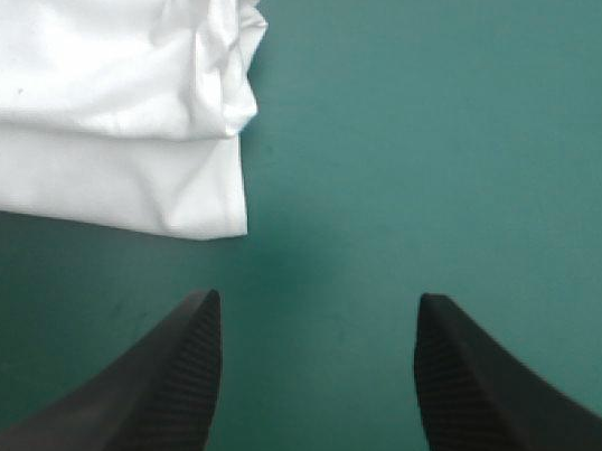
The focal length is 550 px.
Q: Answer this for the image: pixel (x=425, y=129) closer to the camera than the shirt located at (x=92, y=91)? Return a boolean.
A: False
Q: Estimate how far from the lens pixel (x=44, y=226) is. (in inches)
A: 11.4
Q: Pixel (x=586, y=146) vs pixel (x=121, y=22): is the first one farther from the camera? Return a boolean.
A: True
Q: The shirt located at (x=92, y=91) to pixel (x=199, y=269), how far (inches)?
A: 4.1
Q: How far into the scene is pixel (x=199, y=269), counting from the camera (inches)?
A: 11.6
Q: What's the distance from my viewpoint to pixel (x=398, y=394) (inches)?
A: 11.9
Q: how far away is pixel (x=374, y=345) from the camera in this shot
(in inches)
A: 11.9
